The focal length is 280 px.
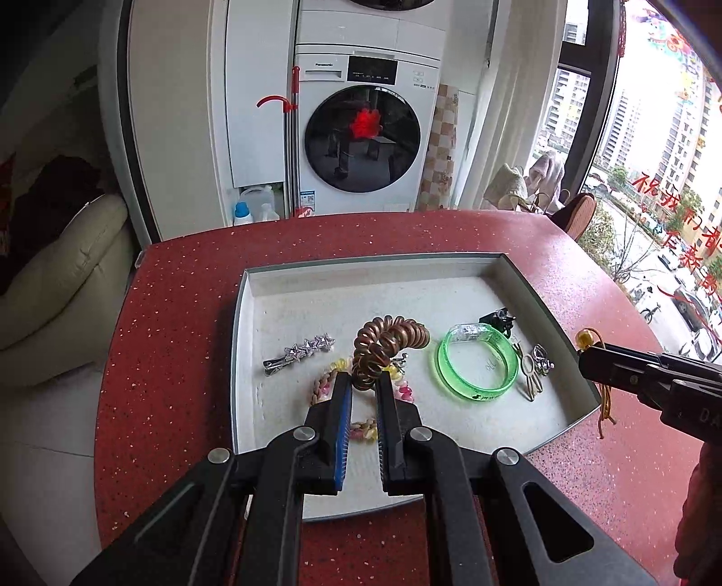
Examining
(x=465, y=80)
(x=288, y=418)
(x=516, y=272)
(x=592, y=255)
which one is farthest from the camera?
(x=592, y=255)

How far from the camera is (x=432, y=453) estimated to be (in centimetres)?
7.1

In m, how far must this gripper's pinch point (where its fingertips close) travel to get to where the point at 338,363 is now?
0.079

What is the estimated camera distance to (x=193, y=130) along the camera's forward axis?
56.6cm

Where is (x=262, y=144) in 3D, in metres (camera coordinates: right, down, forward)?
(-0.409, -0.663, 0.927)

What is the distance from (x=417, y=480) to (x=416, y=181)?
1349 mm

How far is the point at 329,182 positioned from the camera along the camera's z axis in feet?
3.668

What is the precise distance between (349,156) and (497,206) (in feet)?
2.069

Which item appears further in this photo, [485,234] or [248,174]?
[248,174]

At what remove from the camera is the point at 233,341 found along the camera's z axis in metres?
0.189

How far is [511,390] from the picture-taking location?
0.703ft

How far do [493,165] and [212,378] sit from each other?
1.277 metres

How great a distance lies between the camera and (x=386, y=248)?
345mm

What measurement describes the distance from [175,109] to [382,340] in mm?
865

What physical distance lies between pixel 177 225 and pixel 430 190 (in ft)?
3.854

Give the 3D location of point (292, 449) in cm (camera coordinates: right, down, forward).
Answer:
(-2.1, 4.1, 7.2)

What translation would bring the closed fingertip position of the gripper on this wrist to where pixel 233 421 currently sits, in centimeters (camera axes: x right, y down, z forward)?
(-8.1, 3.5, 1.8)

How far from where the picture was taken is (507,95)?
0.782 metres

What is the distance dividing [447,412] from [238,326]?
0.177 m

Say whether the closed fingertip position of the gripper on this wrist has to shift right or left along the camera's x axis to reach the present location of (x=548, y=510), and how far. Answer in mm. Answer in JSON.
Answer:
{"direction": "right", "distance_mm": 48}

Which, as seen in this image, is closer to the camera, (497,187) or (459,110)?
(497,187)

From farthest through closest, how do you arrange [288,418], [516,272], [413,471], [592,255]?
[592,255], [516,272], [288,418], [413,471]

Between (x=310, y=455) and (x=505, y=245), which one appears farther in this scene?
(x=505, y=245)

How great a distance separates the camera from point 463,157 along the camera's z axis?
1.286 m

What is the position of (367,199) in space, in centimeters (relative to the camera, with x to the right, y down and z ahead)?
(1.9, -50.7, 122.6)

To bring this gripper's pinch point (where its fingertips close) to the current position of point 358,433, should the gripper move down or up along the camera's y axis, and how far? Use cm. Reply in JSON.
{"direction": "down", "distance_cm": 5.1}

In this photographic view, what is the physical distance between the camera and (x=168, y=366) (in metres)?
0.205
